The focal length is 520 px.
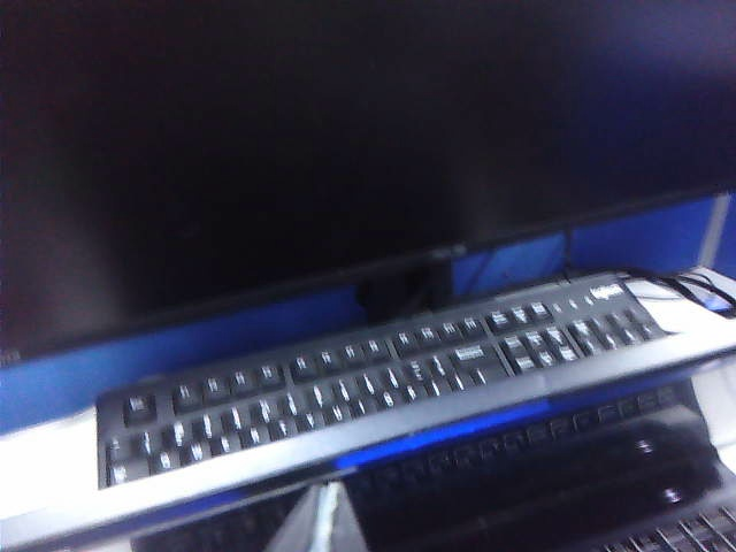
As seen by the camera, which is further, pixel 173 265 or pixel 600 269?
pixel 600 269

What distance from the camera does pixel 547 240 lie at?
604mm

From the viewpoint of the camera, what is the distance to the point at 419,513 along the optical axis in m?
0.321

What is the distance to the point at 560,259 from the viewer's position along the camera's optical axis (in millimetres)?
624

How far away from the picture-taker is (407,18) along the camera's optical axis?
294 mm

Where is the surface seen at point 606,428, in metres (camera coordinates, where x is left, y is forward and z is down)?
(-0.162, 0.372, 0.107)

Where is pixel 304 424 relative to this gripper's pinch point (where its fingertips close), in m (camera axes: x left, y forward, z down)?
(0.042, 0.266, 0.064)

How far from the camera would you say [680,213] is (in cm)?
68.0

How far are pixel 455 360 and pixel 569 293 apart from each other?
0.130m

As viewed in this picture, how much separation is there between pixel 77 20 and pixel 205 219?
11.2 cm

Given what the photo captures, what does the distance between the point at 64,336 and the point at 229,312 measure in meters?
0.092

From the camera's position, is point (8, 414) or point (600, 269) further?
point (600, 269)

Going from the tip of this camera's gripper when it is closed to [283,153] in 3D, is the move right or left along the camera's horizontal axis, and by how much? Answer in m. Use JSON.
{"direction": "left", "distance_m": 0.045}

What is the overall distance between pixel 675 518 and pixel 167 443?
0.321m

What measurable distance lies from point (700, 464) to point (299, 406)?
271 mm

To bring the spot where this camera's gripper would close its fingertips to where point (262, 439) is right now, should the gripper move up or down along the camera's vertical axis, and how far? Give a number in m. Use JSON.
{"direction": "down", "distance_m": 0.071}

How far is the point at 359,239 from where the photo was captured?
0.345 metres

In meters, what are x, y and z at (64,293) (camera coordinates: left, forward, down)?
(0.174, 0.292, 0.009)

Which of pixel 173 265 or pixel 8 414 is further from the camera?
pixel 8 414

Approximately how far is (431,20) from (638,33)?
0.155m

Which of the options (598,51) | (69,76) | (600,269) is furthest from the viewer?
(600,269)

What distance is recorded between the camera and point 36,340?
298 mm

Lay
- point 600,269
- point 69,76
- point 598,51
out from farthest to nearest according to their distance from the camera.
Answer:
point 600,269 > point 598,51 > point 69,76

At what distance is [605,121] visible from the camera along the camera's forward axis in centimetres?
37.6

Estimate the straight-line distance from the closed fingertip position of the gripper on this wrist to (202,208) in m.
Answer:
0.237

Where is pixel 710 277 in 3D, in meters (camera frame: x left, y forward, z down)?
(-0.453, 0.716, 0.000)

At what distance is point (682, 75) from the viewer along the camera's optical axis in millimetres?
384
